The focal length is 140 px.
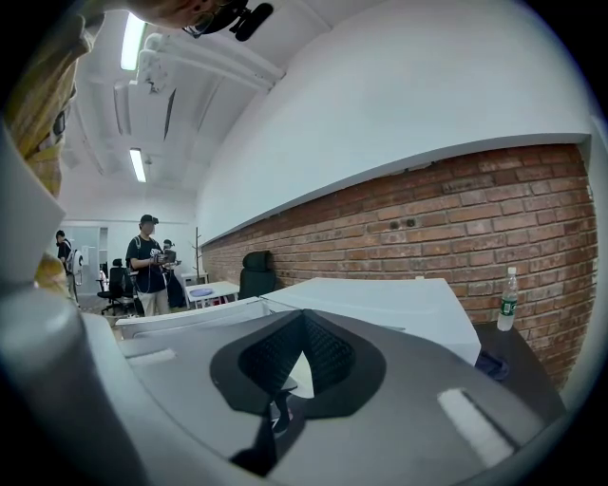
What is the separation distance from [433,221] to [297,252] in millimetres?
794

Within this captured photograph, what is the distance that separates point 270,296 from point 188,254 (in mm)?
4559

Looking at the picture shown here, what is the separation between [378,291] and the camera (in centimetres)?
32.3

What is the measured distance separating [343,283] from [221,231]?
180.7 centimetres

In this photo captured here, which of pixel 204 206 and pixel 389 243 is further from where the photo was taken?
pixel 204 206

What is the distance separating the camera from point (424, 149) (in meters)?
0.37

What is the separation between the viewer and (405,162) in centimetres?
45.4

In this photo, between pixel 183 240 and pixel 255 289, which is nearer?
pixel 255 289

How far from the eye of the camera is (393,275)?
58.4cm

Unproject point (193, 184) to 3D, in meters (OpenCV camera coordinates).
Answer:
(-3.156, -1.592, 3.319)

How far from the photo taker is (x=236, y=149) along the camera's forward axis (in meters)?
1.51

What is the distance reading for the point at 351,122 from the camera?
1.816ft

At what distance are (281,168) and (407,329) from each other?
1.00 m

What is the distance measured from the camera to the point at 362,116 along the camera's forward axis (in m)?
0.52

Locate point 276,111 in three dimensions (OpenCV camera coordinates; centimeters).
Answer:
(-23.4, -109.6, 96.0)

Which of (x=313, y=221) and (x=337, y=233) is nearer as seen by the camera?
(x=337, y=233)

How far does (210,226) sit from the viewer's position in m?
2.23

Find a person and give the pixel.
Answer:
(148, 267)
